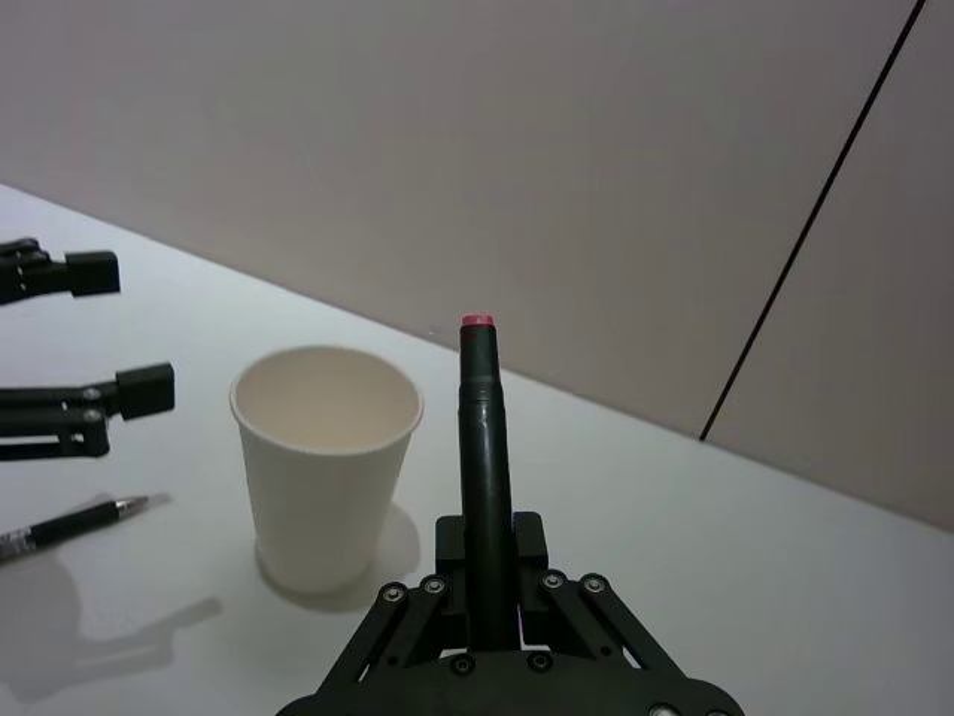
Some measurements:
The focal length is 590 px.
the cup real width (cm)	7.1
the cup overall length (cm)	12.7
